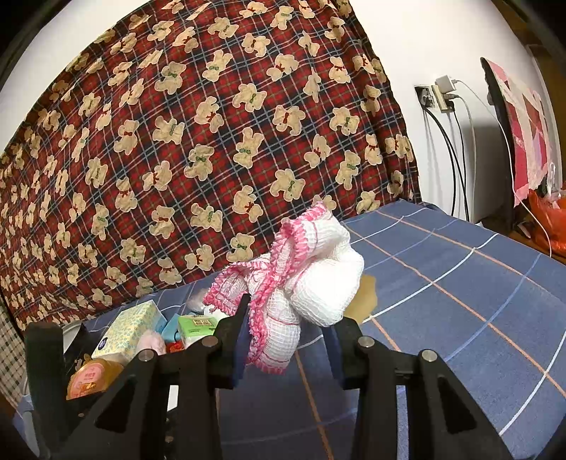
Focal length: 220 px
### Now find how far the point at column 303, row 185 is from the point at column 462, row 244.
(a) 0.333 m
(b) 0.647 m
a

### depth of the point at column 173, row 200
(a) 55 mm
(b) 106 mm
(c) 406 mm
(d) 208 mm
c

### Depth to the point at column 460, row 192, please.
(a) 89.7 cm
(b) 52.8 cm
b

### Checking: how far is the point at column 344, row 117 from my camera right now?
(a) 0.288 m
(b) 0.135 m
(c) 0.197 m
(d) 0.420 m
d

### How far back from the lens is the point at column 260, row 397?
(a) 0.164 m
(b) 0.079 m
a

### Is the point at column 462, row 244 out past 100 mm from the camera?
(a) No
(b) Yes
b

